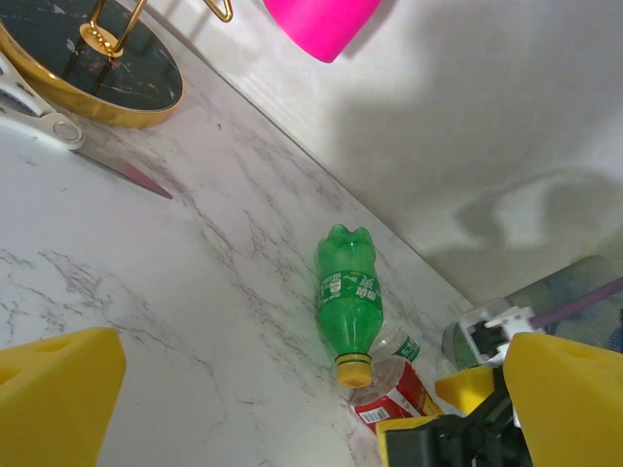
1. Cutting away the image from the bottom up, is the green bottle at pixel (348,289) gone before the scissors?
yes
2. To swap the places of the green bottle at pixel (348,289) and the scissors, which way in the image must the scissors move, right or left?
right
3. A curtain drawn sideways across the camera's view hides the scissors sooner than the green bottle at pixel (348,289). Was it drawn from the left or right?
left
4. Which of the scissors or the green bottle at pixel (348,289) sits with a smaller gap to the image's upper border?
the scissors
